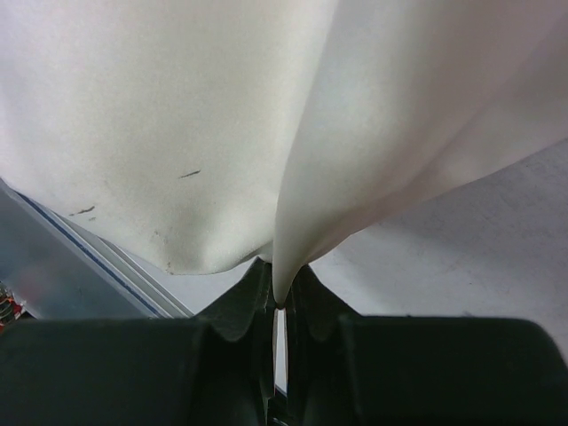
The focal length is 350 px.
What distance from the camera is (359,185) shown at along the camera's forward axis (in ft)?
0.381

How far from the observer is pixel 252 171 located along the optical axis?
0.144 m

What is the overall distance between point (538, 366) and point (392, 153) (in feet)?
0.296

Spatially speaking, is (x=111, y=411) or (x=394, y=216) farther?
(x=394, y=216)

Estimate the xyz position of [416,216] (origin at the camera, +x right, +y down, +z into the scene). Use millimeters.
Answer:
(59, 2, 153)

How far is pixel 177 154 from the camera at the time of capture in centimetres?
14.9

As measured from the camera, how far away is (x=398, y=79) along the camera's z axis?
10.4 centimetres

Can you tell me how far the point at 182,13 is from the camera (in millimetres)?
126

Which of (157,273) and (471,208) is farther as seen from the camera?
(157,273)

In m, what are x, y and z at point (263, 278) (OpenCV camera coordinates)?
(-0.006, 0.021, 0.108)

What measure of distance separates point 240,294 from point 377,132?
6.4 cm

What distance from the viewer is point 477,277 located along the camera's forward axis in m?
0.155

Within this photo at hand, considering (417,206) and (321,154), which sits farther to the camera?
(417,206)

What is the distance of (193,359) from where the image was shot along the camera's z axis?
0.108 feet

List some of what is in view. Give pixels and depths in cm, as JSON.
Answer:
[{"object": "pillowcase", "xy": [356, 133], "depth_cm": 10.9}]

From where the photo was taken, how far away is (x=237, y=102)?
13.7 centimetres

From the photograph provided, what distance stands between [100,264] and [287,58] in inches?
13.04

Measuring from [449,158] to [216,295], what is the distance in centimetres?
21.6
